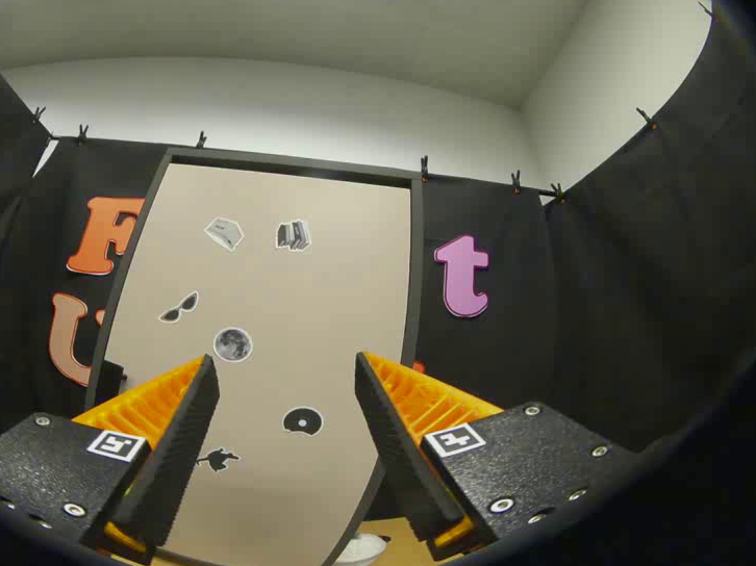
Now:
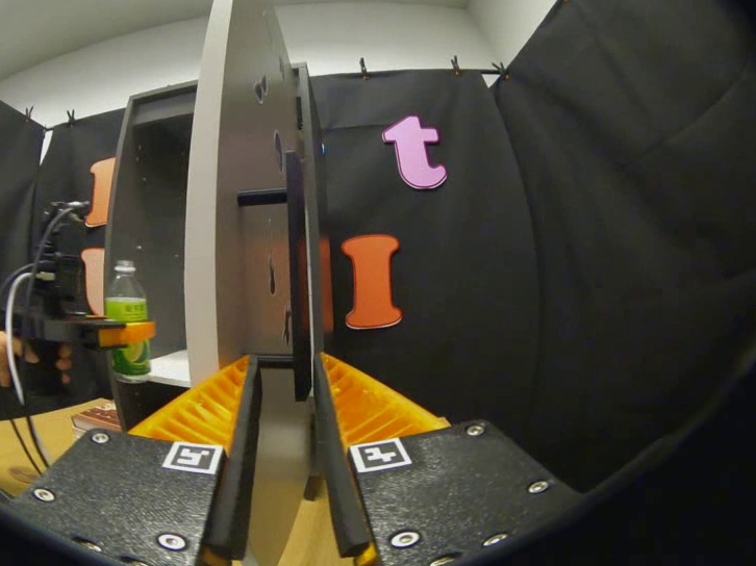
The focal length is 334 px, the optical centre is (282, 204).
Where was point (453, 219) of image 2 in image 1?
[484, 349]
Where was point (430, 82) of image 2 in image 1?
[489, 198]
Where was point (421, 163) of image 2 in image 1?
[466, 289]
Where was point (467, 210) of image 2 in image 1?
[499, 343]
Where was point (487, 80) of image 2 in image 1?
[542, 202]
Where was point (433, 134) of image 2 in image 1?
[484, 259]
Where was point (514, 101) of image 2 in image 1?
[566, 230]
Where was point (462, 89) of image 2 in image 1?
[519, 211]
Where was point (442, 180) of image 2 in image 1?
[482, 309]
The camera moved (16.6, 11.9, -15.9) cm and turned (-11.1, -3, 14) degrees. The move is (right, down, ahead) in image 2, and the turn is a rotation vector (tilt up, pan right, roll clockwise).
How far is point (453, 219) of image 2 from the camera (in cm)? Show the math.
Match in image 1: (484, 349)
Lens distortion: too large to triangulate
Depth ≈ 91.5 cm
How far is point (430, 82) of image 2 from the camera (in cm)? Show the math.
Match in image 1: (489, 198)
Lens distortion: too large to triangulate
Depth ≈ 106.0 cm
